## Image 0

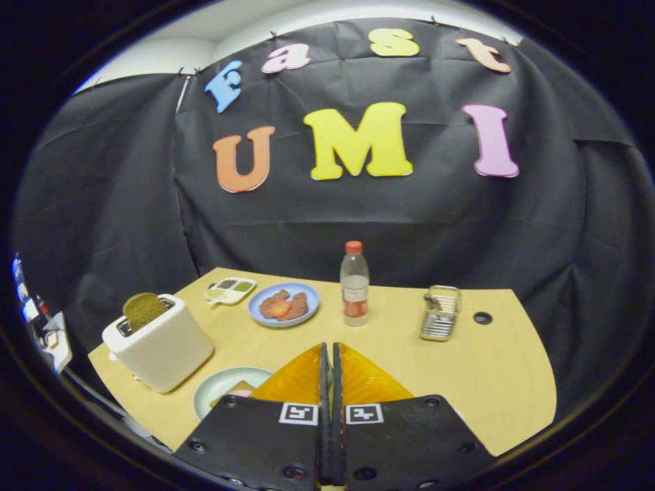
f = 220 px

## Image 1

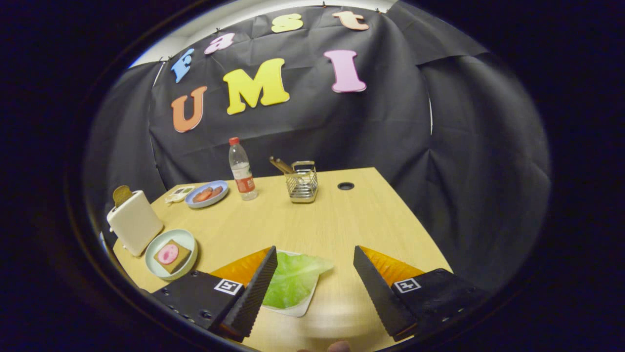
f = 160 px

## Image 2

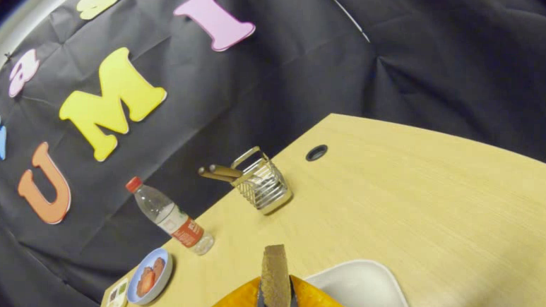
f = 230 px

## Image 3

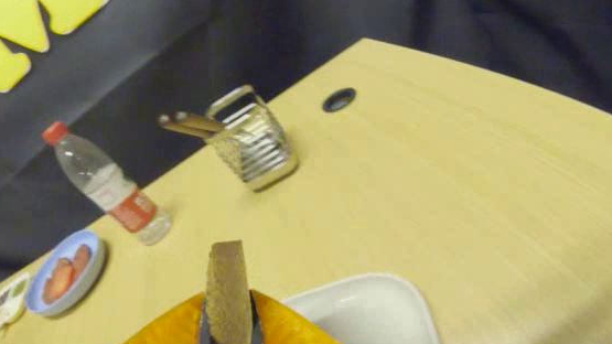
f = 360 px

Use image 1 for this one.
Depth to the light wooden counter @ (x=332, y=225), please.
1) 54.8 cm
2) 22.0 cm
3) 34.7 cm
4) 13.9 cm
3
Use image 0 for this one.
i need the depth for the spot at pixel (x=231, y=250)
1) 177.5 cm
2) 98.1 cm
2
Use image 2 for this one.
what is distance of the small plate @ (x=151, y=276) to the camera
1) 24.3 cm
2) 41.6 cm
2
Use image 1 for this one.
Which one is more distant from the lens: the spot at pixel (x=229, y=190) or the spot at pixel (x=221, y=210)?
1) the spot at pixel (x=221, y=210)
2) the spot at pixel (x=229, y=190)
2
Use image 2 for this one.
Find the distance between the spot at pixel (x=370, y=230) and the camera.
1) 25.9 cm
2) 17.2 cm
1
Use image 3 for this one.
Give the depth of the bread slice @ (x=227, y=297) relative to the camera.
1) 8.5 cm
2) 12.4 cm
2
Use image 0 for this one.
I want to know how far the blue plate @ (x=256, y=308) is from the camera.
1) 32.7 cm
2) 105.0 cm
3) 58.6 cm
3
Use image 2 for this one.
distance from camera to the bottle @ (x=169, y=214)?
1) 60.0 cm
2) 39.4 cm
2
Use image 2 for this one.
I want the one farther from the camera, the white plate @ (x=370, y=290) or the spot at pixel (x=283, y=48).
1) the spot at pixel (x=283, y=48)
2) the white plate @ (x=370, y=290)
1
